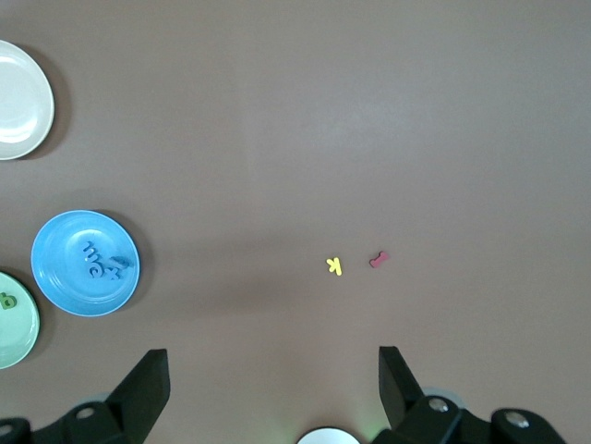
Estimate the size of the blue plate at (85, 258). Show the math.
Physical size ≈ 19.4 cm
Opposite edges: (31, 263), (138, 263)
Size in pixels = 138 - 31 = 107 px
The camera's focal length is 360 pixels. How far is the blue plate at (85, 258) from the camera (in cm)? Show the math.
Distance from the camera = focal length × physical size / size in pixels = 360 × 19.4 / 107 = 65.3 cm
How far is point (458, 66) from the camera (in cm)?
60.6
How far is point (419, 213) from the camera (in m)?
0.643
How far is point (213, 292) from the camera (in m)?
0.672
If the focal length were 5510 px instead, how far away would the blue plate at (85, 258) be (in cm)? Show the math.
Distance from the camera = focal length × physical size / size in pixels = 5510 × 19.4 / 107 = 999.0 cm
